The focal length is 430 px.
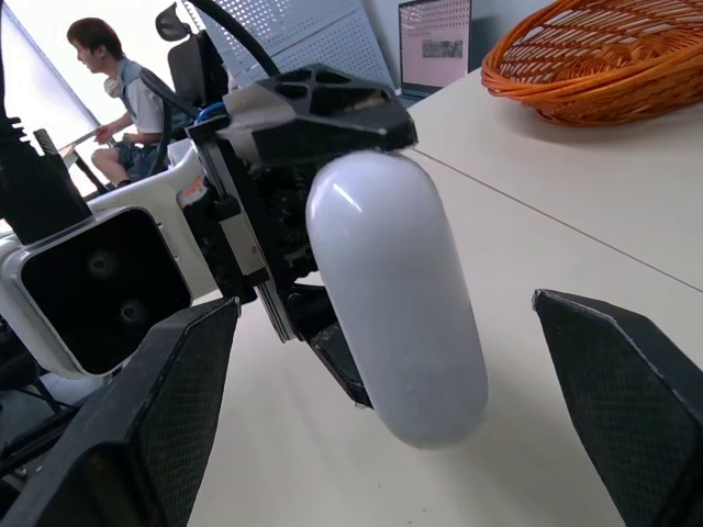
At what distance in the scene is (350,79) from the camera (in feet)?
0.380

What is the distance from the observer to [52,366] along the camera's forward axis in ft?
0.448

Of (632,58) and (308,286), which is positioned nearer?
(308,286)

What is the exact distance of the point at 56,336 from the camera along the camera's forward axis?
0.133 metres

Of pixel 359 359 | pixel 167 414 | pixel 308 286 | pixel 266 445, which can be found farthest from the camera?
pixel 266 445

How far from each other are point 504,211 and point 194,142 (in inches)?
13.17

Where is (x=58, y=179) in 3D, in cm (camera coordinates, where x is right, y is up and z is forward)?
(-9.6, 2.7, 13.7)

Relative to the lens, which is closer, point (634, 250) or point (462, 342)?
point (462, 342)

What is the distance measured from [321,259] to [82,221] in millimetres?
105

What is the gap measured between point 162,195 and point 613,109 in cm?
43.4

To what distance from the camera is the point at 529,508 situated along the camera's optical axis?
210 mm

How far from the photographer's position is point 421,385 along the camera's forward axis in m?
0.080

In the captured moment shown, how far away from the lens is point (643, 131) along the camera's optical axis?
412mm

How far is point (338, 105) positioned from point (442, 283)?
5.9 cm

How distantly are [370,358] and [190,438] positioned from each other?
0.034 m

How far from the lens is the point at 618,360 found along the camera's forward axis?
7.1 cm

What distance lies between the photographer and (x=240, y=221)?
0.139 metres

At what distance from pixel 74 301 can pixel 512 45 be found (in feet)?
1.978

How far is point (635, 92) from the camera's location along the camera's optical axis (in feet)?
1.256

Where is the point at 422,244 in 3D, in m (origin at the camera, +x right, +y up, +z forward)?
(0.012, 0.003, 0.074)

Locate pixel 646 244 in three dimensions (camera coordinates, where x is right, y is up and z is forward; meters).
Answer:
(0.215, 0.014, 0.310)

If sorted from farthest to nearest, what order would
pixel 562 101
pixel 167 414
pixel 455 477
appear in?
pixel 562 101 > pixel 455 477 > pixel 167 414

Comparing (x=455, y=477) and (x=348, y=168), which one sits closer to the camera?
(x=348, y=168)
